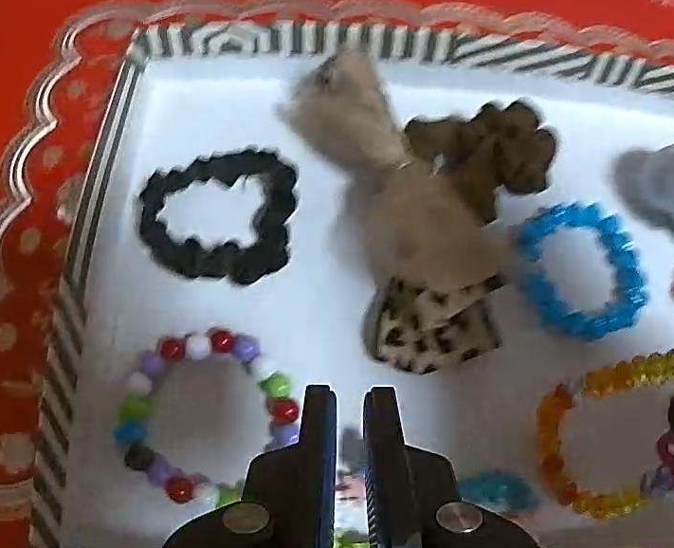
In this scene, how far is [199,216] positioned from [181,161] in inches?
1.21

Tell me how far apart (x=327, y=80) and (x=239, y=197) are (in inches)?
2.47

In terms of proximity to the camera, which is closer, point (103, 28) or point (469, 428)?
point (469, 428)

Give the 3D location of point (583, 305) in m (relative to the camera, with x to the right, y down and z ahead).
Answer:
(0.103, 0.013, 0.229)

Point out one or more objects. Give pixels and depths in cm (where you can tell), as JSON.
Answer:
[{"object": "shallow white tray", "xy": [315, 56], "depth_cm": 25.8}, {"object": "brown scrunchie", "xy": [485, 151], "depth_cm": 23.8}, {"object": "multicoloured bead bracelet", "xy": [206, 416]}, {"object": "orange-and-yellow bead bracelet", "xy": [609, 435]}]

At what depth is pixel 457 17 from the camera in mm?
309

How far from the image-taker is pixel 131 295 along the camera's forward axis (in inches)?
8.68

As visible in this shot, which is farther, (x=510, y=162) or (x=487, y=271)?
(x=510, y=162)

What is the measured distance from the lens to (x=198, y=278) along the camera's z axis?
8.86 inches

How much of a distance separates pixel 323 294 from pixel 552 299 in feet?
0.30

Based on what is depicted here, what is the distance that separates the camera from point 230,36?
247mm

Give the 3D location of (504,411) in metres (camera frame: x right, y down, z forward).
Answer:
(0.062, 0.051, 0.208)

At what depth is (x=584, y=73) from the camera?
10.21 inches

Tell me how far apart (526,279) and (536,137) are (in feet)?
0.21

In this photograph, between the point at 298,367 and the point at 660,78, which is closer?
the point at 298,367

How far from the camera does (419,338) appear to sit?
0.21 m

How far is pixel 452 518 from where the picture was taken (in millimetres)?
78

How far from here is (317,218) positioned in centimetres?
24.0
